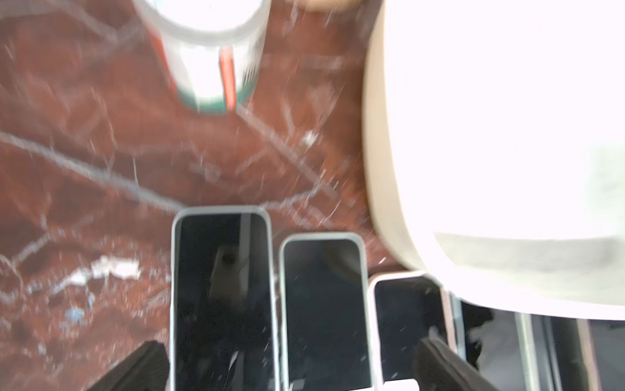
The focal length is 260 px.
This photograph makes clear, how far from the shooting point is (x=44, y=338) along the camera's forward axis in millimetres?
155

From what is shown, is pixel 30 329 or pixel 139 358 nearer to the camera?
pixel 139 358

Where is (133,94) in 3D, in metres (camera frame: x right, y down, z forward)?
(-0.144, -0.076, 0.201)

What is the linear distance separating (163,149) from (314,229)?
0.139 m

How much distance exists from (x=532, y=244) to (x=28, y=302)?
1.424ft

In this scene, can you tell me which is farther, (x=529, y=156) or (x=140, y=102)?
(x=529, y=156)

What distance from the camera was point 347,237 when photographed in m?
0.228

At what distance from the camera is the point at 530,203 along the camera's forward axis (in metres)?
0.298

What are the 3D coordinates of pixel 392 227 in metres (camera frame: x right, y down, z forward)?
(0.054, 0.021, 0.185)

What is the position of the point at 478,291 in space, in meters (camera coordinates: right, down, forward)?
(0.095, 0.052, 0.158)

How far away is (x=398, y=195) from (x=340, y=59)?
0.544 ft

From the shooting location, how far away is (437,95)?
0.290 meters

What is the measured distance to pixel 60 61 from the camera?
7.43 inches

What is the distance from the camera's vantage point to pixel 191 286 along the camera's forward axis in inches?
7.37

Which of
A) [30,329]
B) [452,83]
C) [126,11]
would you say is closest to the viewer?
[30,329]

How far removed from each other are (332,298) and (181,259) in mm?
123

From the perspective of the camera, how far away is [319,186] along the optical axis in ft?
0.776

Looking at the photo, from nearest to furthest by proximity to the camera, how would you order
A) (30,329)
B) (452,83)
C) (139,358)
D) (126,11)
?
(139,358), (30,329), (126,11), (452,83)

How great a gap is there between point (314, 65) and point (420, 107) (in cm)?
11.4

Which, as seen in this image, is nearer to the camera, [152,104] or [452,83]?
[152,104]

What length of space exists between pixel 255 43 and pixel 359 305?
0.201m

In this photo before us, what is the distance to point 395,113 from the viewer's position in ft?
0.554

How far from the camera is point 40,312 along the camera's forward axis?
0.157 metres
